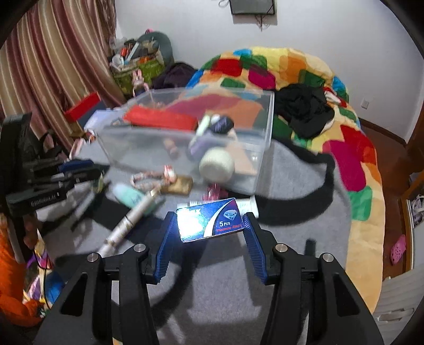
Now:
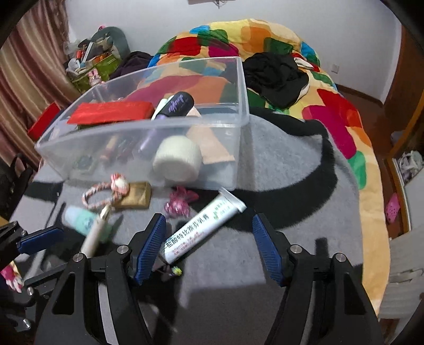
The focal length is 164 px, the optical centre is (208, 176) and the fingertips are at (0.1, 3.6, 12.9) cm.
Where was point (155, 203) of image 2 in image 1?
[194, 193]
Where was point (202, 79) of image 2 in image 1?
[240, 102]
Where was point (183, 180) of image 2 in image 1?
[218, 181]
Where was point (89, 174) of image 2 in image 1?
[138, 163]
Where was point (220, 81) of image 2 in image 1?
[256, 106]
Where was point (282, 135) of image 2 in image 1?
[296, 160]
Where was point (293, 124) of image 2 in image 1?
[306, 153]
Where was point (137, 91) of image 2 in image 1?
[181, 102]
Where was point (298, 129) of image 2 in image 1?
[309, 158]
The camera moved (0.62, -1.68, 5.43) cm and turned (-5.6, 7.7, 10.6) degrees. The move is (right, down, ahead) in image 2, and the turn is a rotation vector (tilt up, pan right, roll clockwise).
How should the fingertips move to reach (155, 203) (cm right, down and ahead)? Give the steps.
Same point in image 1: (194, 193)
Lens distortion: too large to triangulate
Estimated depth ≈ 14.0 cm
Right of the camera ≈ -4.8 cm
Down from the camera ≈ 2.4 cm
Offset = (right, down, depth) − fingertips = (-4.8, 2.4, 14.0) − (0.1, 3.6, 12.9) = (-4.9, -1.2, 1.1) cm
Is that point where the fingertips would close? maybe
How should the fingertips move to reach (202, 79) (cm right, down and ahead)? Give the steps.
Same point in image 1: (240, 102)
Lens distortion: too large to triangulate
Estimated depth ≈ 20.0 cm
Right of the camera ≈ -0.9 cm
Down from the camera ≈ -13.4 cm
Offset = (right, down, depth) − fingertips = (-0.9, -13.4, 20.0) − (0.1, 3.6, 12.9) = (-1.0, -17.0, 7.1) cm
Is that point where the fingertips would close? no
